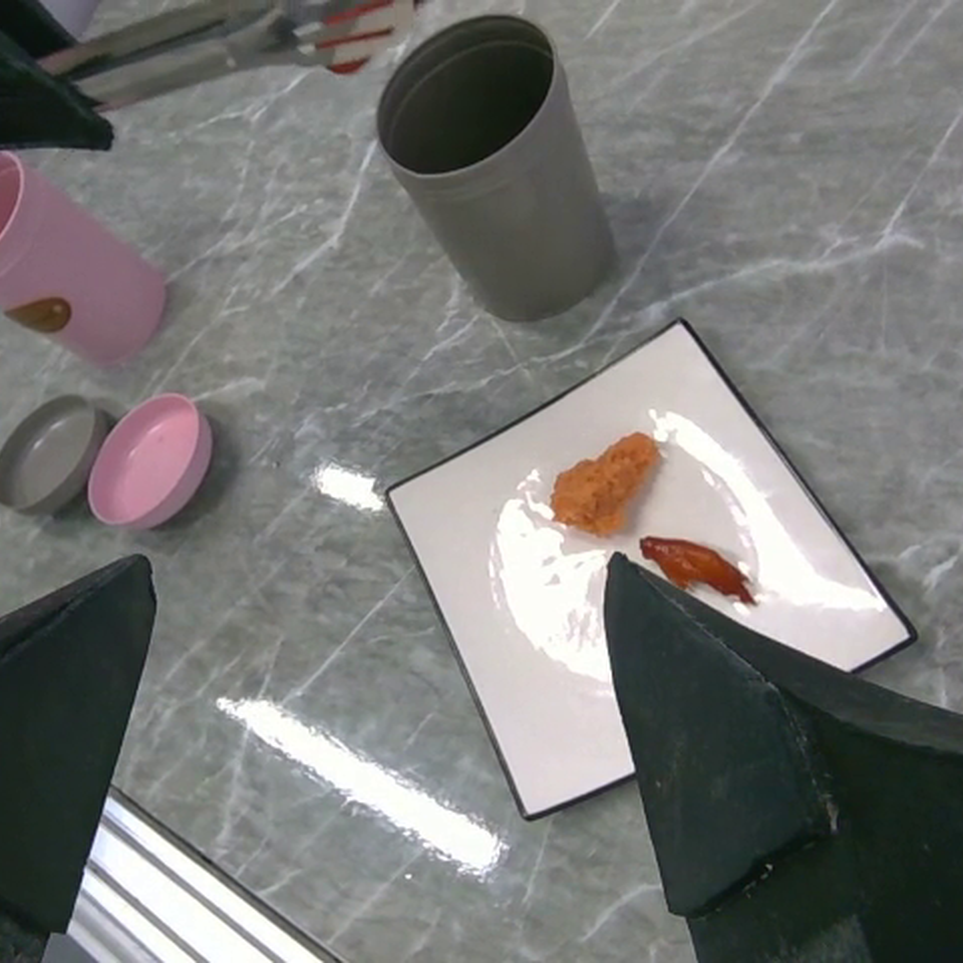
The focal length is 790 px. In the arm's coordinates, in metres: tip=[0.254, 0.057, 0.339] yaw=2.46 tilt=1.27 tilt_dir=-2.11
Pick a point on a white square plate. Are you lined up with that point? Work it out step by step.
White square plate: at (514, 580)
Where the gripper would land if lowered vertically: (642, 706)
Offset right in the picture ≈ -0.065 m
Offset up in the picture ≈ 0.074 m
Picture right, in the arm's axes = (cos(yaw), sin(yaw)) = (cos(2.46), sin(2.46)) = (-0.777, 0.630)
Picture up, in the arm's axes = (-sin(yaw), cos(yaw)) = (-0.630, -0.777)
Move = offset right × picture right + offset up × picture up = -0.065 × (-0.777, 0.630) + 0.074 × (-0.630, -0.777) = (0.004, -0.098) m
Target = tip + move = (0.254, 0.057) + (0.004, -0.098) = (0.258, -0.041) m
Length of the move = √(0.004² + (-0.098)²) = 0.098 m
Lined up (within 0.02 m)? 0.098 ≥ 0.02, so no
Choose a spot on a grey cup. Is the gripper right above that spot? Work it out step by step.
Grey cup: at (478, 129)
Where the gripper would land if lowered vertically: (642, 706)
Offset right in the picture ≈ -0.051 m
Offset up in the picture ≈ 0.340 m
Picture right, in the arm's axes = (cos(yaw), sin(yaw)) = (cos(2.46), sin(2.46)) = (-0.777, 0.630)
Picture up, in the arm's axes = (-sin(yaw), cos(yaw)) = (-0.630, -0.777)
Move = offset right × picture right + offset up × picture up = -0.051 × (-0.777, 0.630) + 0.340 × (-0.630, -0.777) = (-0.175, -0.296) m
Target = tip + move = (0.254, 0.057) + (-0.175, -0.296) = (0.079, -0.239) m
Length of the move = √((-0.175)² + (-0.296)²) = 0.344 m
Lined up (within 0.02 m)? 0.344 ≥ 0.02, so no
